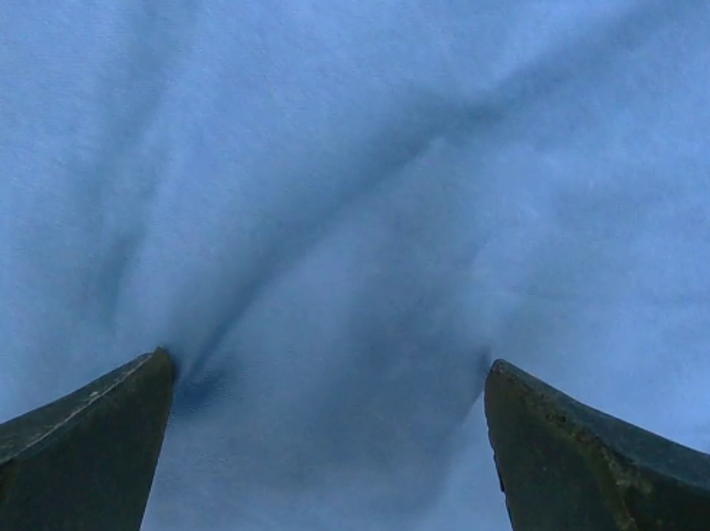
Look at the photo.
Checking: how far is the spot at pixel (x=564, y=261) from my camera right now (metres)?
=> 0.142 m
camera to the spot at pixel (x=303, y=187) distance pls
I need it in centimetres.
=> 12.7 cm
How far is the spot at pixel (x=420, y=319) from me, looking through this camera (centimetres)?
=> 14.4 cm
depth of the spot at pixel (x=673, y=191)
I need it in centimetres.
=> 13.7 cm
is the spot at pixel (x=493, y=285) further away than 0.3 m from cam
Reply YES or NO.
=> NO
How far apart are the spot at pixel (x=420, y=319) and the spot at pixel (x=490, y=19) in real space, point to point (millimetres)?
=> 69 mm
